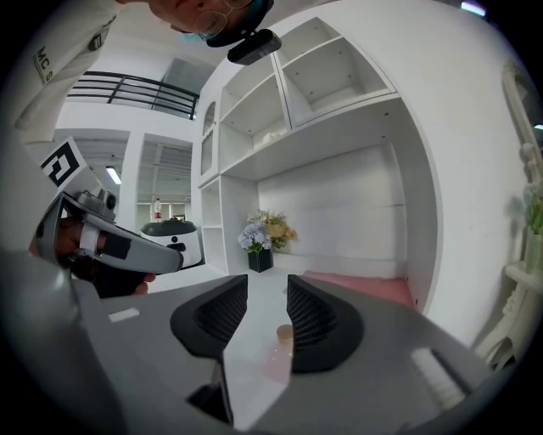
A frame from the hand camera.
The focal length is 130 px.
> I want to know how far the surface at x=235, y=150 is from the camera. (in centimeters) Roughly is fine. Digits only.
55
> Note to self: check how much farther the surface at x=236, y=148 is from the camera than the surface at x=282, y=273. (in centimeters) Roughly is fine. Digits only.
10
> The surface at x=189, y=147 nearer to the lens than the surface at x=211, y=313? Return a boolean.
False
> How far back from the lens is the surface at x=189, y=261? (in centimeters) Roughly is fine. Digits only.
82
